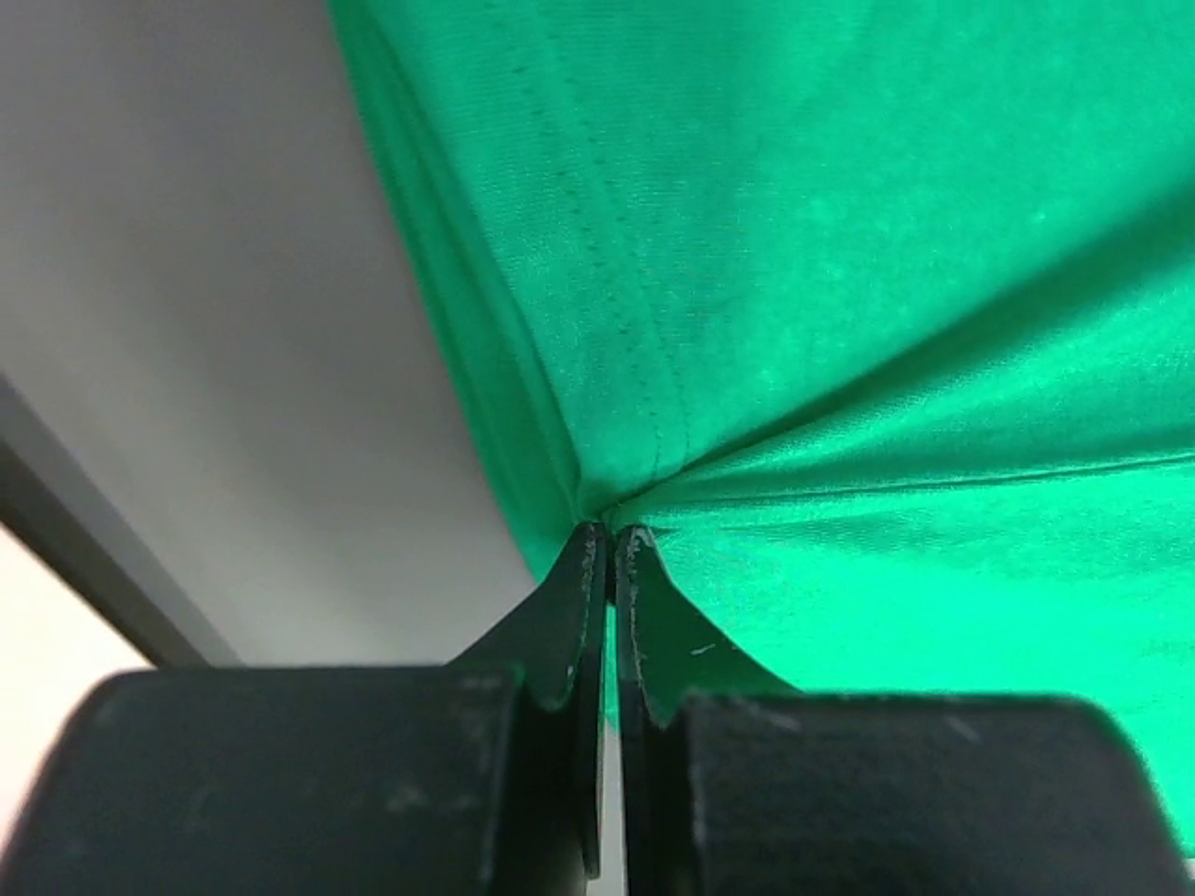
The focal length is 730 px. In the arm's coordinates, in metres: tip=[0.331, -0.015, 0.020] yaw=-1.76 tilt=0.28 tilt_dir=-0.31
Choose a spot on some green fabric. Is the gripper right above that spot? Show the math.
Green fabric: at (811, 288)
Where the gripper would land: (611, 523)
Error right in the picture ≈ 0.036 m
Error up in the picture ≈ 0.052 m
Picture right, in the arm's axes = (cos(yaw), sin(yaw)) = (cos(-1.76), sin(-1.76)) = (-0.188, -0.982)
Picture up, in the arm's axes = (-sin(yaw), cos(yaw)) = (0.982, -0.188)
Move = error right × picture right + error up × picture up = 0.036 × (-0.188, -0.982) + 0.052 × (0.982, -0.188) = (0.044, -0.045) m
New position = tip + move = (0.331, -0.015) + (0.044, -0.045) = (0.375, -0.060) m
Length of the move = √(0.044² + (-0.045)²) = 0.063 m
Lined up (within 0.02 m)? 0.063 ≥ 0.02, so no
